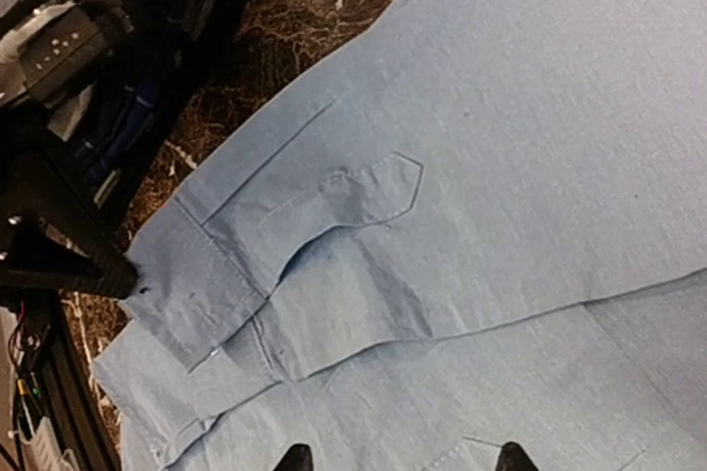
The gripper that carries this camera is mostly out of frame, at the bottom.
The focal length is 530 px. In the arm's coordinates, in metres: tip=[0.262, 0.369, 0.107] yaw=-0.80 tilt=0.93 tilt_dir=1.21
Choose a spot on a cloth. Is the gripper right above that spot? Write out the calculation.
Cloth: at (605, 173)
Going straight down, the gripper lands at: (535, 430)
Offset right in the image ≈ 0.032 m
Offset up in the image ≈ 0.086 m
Image right, in the arm's axes = (cos(yaw), sin(yaw)) = (cos(-0.80), sin(-0.80)) = (0.697, -0.717)
Image up, in the arm's axes = (-sin(yaw), cos(yaw)) = (0.717, 0.697)
Move = offset right × image right + offset up × image up = 0.032 × (0.697, -0.717) + 0.086 × (0.717, 0.697) = (0.084, 0.037) m
Target = tip + move = (0.262, 0.369) + (0.084, 0.037) = (0.346, 0.406) m
Length of the move = √(0.084² + 0.037²) = 0.092 m
Lined up (within 0.02 m)? 0.092 ≥ 0.02, so no
